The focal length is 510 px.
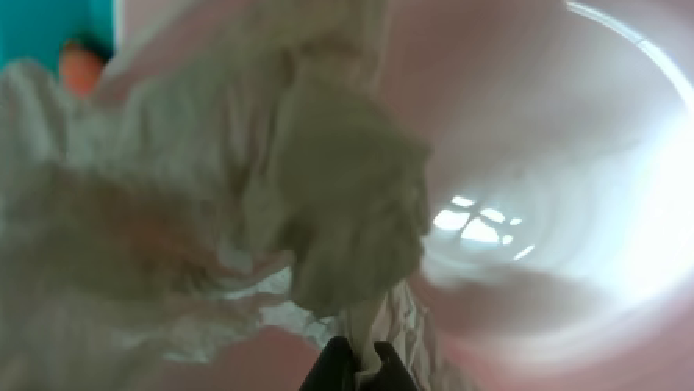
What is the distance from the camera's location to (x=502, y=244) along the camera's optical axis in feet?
0.360

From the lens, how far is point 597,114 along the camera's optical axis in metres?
0.092

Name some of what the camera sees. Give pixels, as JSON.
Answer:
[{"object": "crumpled white napkin", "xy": [174, 244]}]

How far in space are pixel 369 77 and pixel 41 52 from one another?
67 mm

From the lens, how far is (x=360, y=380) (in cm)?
7.6

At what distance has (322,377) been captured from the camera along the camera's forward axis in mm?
77

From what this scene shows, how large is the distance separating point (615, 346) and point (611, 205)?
0.033 metres

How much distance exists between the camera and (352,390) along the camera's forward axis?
0.245 feet

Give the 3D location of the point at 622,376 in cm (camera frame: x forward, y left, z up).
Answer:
(10.8, -6.0, -3.9)

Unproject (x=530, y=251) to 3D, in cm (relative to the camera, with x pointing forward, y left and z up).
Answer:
(10.9, -4.0, -1.2)

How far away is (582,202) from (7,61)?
117mm

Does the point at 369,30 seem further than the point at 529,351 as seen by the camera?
No

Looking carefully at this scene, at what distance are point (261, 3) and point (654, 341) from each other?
0.342 feet

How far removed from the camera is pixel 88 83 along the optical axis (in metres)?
0.103

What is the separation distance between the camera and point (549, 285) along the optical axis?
112 millimetres

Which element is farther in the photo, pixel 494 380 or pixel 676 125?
pixel 494 380

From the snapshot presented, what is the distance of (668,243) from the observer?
0.100 metres
